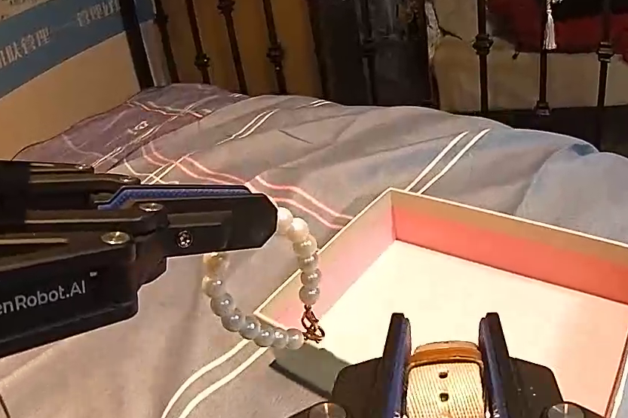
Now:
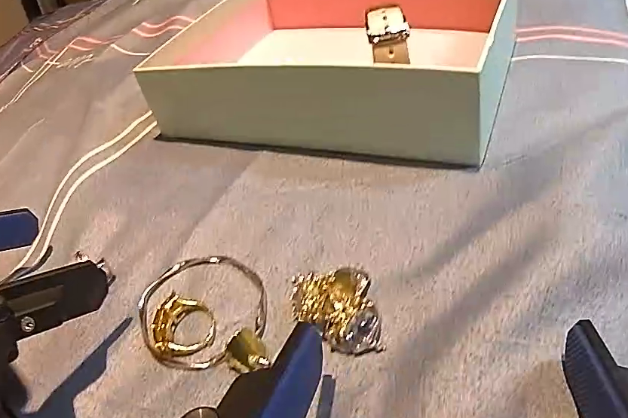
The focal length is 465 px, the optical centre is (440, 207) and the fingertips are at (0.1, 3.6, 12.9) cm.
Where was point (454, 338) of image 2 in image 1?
out of view
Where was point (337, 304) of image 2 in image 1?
out of view
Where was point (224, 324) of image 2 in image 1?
out of view
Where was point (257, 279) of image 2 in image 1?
out of view
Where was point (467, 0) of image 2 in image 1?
[601, 270]
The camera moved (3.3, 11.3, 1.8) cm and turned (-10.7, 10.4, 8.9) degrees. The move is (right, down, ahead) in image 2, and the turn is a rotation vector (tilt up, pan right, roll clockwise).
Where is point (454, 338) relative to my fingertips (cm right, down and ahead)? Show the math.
Same point in image 1: out of view, so can't triangulate
Estimated depth ≈ 13.7 cm
Right of the camera = (x − centre x) × depth ÷ focal length = (454 − 440) × 13.7 ÷ 465 = 0.4 cm
Down from the camera = (y − centre y) × depth ÷ focal length = (338 − 207) × 13.7 ÷ 465 = 3.9 cm
Offset = (right, down, depth) − fingertips = (0.4, 3.9, 13.7) − (0.1, 3.6, 12.9) = (0.3, 0.3, 0.8) cm
Would the fingertips close on that exact spot? maybe
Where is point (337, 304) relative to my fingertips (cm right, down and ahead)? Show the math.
Same point in image 1: out of view, so can't triangulate
Estimated depth ≈ 14.6 cm
Right of the camera ≈ -3.3 cm
Down from the camera ≈ 3.2 cm
Offset = (right, down, depth) − fingertips = (-3.3, 3.2, 14.6) − (0.1, 3.6, 12.9) = (-3.4, -0.4, 1.7) cm
Would the fingertips close on that exact spot? no
